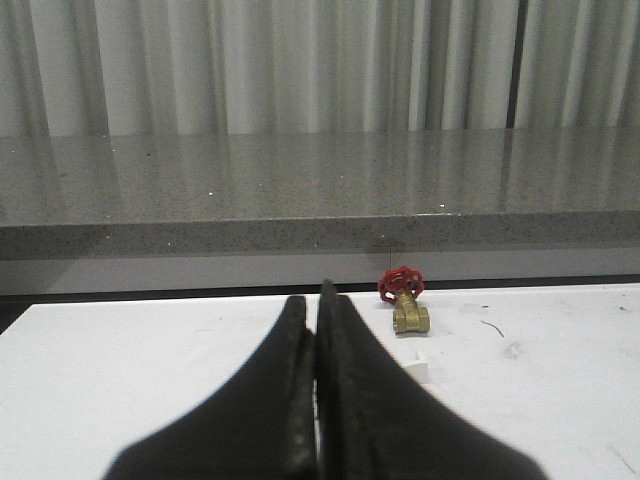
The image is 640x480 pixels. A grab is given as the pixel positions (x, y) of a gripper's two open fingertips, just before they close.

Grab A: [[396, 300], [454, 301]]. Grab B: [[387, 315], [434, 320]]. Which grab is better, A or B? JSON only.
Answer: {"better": "B", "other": "slips"}

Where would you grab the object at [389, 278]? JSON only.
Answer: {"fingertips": [[370, 289], [430, 294]]}

